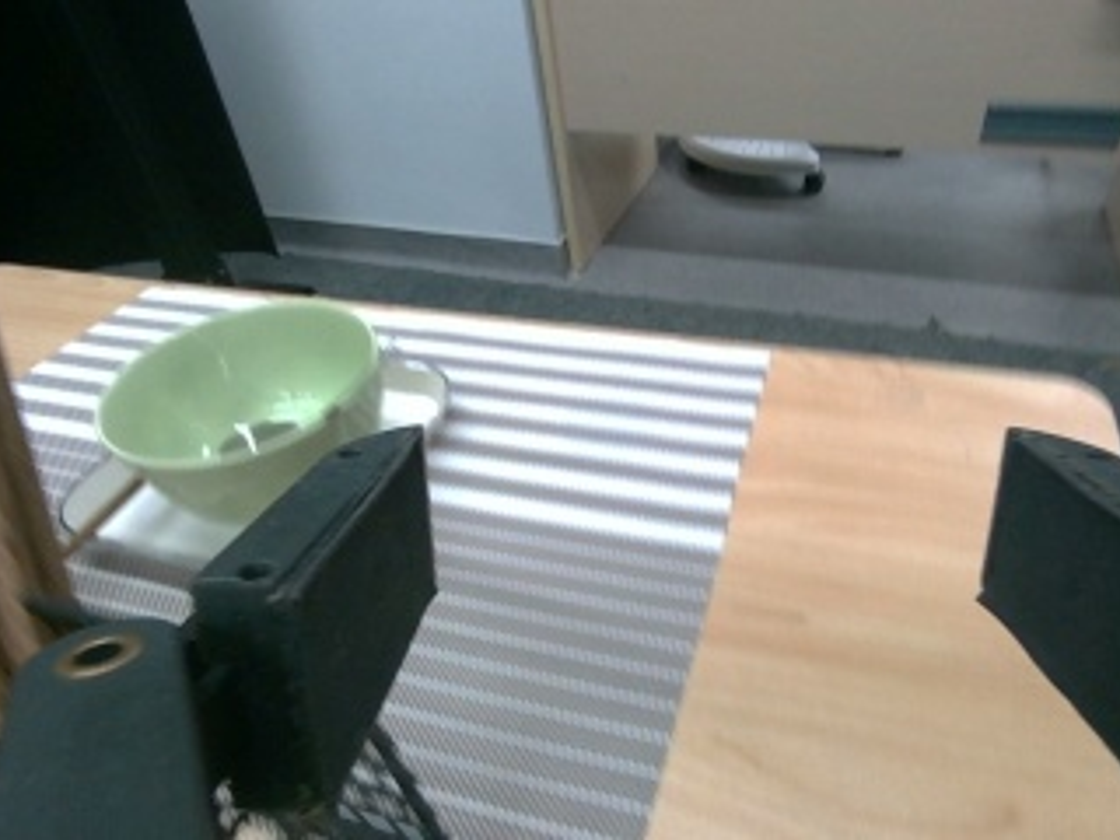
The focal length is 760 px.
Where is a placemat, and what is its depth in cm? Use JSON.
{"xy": [589, 446], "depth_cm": 38.6}
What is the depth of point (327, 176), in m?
1.741
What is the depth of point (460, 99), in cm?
150.7
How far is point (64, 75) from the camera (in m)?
1.333
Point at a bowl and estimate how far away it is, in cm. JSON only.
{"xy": [250, 393], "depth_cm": 39.2}
